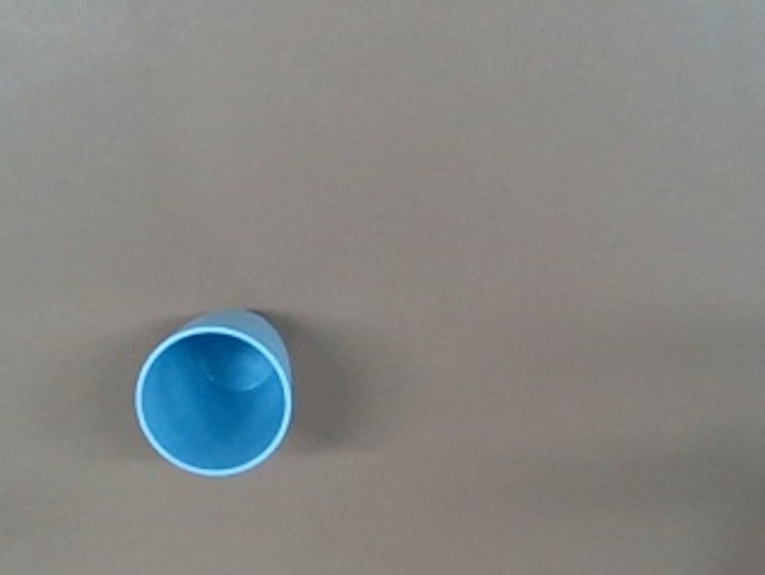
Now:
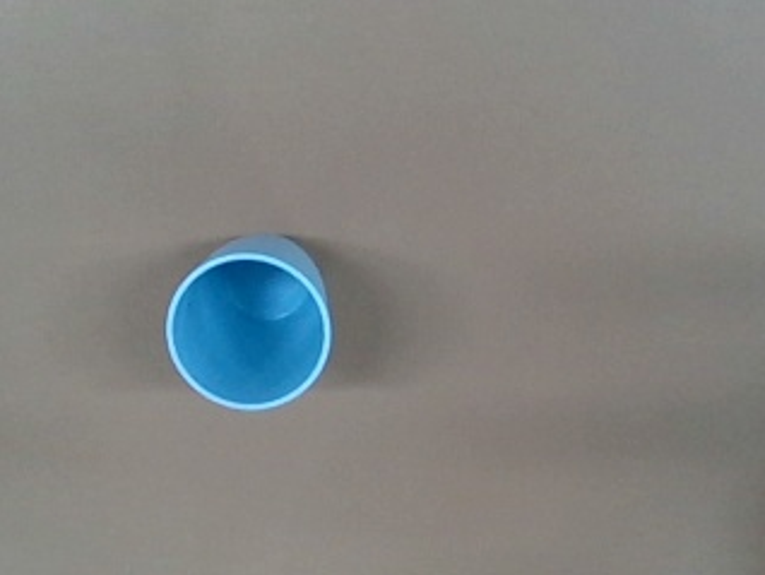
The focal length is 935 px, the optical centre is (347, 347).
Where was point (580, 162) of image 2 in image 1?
[528, 230]
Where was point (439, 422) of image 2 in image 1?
[408, 484]
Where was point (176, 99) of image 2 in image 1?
[145, 186]
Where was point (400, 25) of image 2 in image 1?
[351, 110]
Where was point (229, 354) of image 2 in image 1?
[198, 424]
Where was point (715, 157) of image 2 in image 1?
[655, 221]
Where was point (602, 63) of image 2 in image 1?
[542, 138]
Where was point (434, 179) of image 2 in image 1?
[391, 251]
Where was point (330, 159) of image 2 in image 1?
[292, 237]
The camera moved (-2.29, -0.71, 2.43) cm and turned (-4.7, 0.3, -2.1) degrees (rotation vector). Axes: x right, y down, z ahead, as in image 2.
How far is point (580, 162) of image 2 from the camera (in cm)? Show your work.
Same point in image 1: (528, 230)
Lens distortion: small
With the camera's turn undone = (528, 230) rotated by (4.7, -0.3, 2.1) degrees = (531, 158)
Shift in x = 531 - 580 = -49 px
Pixels from centre = 531 - 347 = 184 px
Depth = (focal length × move right - pixels from centre × move ahead) / shift = (935 × (-2.29) - 184 × 2.43) / (-49) = (-2141.15 - 447.12) / (-49) = -2588.27 / (-49) = 52.8 cm
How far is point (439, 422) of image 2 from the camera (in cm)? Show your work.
Same point in image 1: (408, 484)
Lens distortion: small
With the camera's turn undone = (408, 484) rotated by (4.7, -0.3, 2.1) degrees = (399, 408)
Shift in x = 399 - 439 = -40 px
Pixels from centre = 399 - 347 = 52 px
Depth = (focal length × move right - pixels from centre × move ahead) / shift = (935 × (-2.29) - 52 × 2.43) / (-40) = (-2141.15 - 126.36) / (-40) = -2267.51 / (-40) = 56.7 cm
